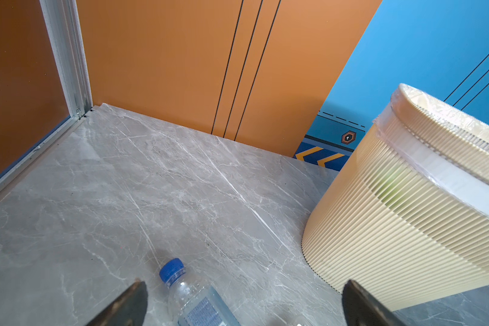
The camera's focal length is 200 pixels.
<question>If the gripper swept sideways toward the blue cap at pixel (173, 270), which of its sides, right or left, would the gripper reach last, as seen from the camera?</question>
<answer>Left</answer>
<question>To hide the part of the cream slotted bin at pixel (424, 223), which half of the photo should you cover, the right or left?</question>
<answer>Right</answer>
